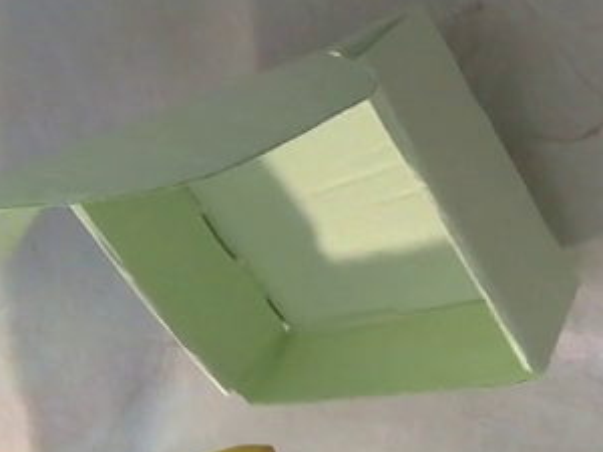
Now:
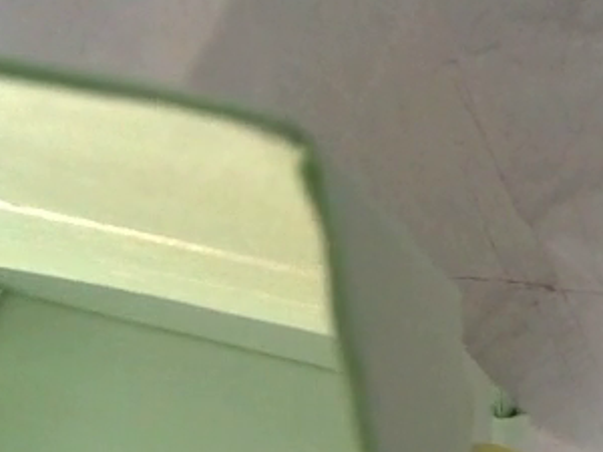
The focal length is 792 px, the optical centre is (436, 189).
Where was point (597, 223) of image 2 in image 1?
out of view
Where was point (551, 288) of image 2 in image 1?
[481, 6]
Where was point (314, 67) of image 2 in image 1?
out of view
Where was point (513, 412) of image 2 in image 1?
[491, 107]
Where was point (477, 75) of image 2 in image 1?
out of view
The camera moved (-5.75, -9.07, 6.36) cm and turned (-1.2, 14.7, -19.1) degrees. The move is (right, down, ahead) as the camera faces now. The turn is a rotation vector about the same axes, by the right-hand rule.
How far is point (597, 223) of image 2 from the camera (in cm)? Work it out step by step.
In image 1: out of view, so can't triangulate
Depth ~ 18.1 cm
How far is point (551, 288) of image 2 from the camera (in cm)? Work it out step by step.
In image 1: (481, 6)
Lens distortion: small
Corrected for the turn = (481, 6) rotated by (1.2, -14.7, 19.1) degrees = (341, -22)
Shift in y = -22 - 288 = -310 px
Pixels from centre = -22 - 189 = -211 px
Depth = (focal length * move down - pixels from centre * move ahead) / shift = (792 * (-9.07) - (-211) * 6.36) / (-310) = (-7183.44 - (-1341.96)) / (-310) = -5841.48 / (-310) = 18.8 cm
